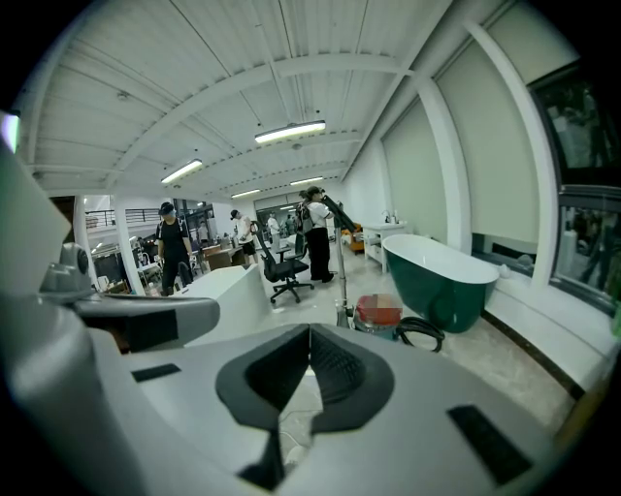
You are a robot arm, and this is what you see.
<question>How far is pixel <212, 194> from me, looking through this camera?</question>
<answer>4.34 meters</answer>
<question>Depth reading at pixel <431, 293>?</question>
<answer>1.00 meters</answer>
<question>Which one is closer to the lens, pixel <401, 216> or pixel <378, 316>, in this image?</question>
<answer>pixel <378, 316></answer>
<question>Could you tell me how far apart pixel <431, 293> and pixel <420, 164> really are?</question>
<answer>1.86 meters</answer>
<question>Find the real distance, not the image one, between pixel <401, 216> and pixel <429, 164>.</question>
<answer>1.15 meters</answer>
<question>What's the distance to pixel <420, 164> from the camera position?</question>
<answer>1.67 meters</answer>
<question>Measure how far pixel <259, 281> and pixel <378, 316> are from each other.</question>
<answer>1.53 meters</answer>
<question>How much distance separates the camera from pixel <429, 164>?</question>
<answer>1.50 meters</answer>
